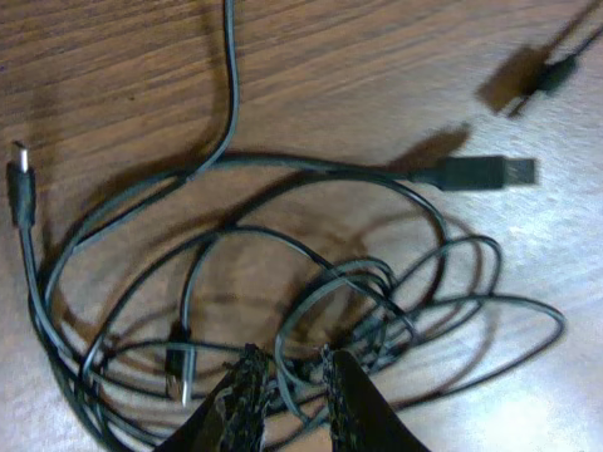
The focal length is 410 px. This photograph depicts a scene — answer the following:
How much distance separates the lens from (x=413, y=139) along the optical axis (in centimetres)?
16.9

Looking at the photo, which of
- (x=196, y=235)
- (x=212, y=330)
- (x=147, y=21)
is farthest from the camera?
(x=212, y=330)

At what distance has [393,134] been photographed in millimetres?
167

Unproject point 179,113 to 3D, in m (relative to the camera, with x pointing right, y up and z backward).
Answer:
(-0.043, 0.040, -0.145)

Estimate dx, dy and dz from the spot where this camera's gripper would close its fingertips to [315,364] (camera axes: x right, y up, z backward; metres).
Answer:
(0.007, -0.035, -0.107)

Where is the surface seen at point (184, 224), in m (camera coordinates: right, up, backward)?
(-0.046, 0.001, -0.161)

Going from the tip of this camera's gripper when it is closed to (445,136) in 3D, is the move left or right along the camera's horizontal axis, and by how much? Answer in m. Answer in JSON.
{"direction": "right", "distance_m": 0.061}

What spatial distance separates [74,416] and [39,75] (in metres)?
0.147

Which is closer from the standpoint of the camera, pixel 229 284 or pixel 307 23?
pixel 307 23

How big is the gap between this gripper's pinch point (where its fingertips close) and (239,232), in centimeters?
8.0

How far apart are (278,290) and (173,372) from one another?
0.061m

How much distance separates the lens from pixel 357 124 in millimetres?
161

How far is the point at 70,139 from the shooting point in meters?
0.140

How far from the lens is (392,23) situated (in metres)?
0.149

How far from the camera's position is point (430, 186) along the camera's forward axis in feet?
0.592

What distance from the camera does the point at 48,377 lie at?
0.175m

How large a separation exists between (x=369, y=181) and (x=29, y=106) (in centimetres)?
12.5

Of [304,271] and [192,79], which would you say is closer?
[192,79]

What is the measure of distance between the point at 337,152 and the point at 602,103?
12.8 centimetres

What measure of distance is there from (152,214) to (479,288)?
164 millimetres

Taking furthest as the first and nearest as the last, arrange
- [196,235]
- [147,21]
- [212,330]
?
[212,330], [196,235], [147,21]

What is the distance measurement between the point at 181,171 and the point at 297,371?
0.113 meters

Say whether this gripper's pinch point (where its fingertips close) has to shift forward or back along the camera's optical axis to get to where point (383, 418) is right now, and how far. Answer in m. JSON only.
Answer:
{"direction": "back", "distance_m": 0.032}

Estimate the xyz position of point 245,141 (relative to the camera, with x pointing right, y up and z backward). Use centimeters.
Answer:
(-2.1, 3.2, -15.4)

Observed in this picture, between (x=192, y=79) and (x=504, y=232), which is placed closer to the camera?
(x=192, y=79)

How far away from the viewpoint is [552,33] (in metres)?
0.164

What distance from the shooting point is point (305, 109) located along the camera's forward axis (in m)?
0.154
